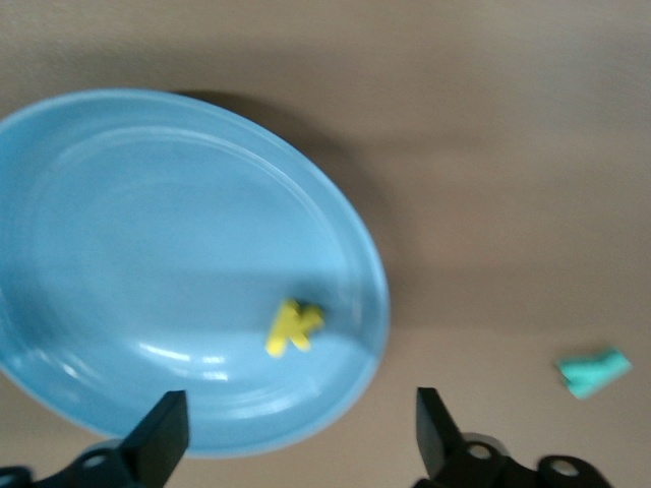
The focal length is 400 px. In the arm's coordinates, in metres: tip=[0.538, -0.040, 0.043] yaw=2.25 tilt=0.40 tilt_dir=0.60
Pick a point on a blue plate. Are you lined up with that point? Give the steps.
Blue plate: pixel (92, 254)
Spot straight below the gripper: (310, 328)
Offset right in the image: about -0.105 m
Offset up in the image: about 0.042 m
Image right, in the arm's axes = (cos(yaw), sin(yaw)) = (cos(2.25), sin(2.25)) = (-0.628, 0.778)
Image up, in the arm's axes = (-sin(yaw), cos(yaw)) = (-0.778, -0.628)
Move = offset right * image right + offset up * image up = -0.105 * (-0.628, 0.778) + 0.042 * (-0.778, -0.628) = (0.033, -0.108) m
Target = tip + move = (0.538, -0.040) + (0.033, -0.108) = (0.571, -0.148) m
Distance to move = sqrt(0.033^2 + (-0.108)^2) = 0.113 m
Lined up (within 0.02 m)? 0.113 >= 0.02, so no
